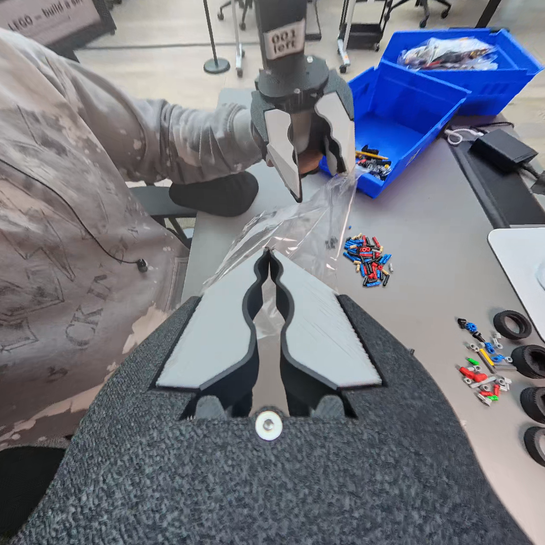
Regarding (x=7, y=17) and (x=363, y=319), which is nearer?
(x=363, y=319)

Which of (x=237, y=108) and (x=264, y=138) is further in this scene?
(x=237, y=108)

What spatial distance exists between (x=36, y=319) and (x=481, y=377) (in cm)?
54.6

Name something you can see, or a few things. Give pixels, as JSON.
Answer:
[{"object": "clear crinkly plastic bag", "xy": [297, 233]}]

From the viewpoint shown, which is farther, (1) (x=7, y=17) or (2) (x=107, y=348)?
(1) (x=7, y=17)

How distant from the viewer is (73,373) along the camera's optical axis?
273 millimetres

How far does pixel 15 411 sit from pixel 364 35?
324.8 cm

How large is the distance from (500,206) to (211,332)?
63.9 cm

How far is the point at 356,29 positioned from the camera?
2.322 metres

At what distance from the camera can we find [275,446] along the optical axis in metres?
0.050

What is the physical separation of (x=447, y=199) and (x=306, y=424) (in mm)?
590

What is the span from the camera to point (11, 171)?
23.1 centimetres

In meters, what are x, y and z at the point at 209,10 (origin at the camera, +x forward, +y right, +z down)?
(2.814, -0.754, -3.118)

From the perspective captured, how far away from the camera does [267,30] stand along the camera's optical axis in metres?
0.213

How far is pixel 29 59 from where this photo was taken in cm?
27.0

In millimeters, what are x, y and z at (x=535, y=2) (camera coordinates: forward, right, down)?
(2775, 3057, -3142)

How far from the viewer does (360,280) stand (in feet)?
1.332

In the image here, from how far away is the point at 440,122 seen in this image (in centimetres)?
44.2
